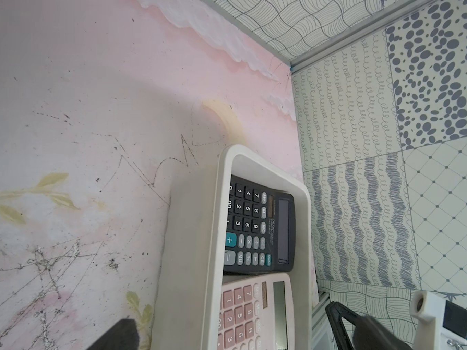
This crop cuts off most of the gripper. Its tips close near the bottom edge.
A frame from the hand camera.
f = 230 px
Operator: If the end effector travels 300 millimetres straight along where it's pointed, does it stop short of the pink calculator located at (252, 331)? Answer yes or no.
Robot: no
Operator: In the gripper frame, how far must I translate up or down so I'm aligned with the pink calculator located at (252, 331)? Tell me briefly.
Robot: Go 203 millimetres down.
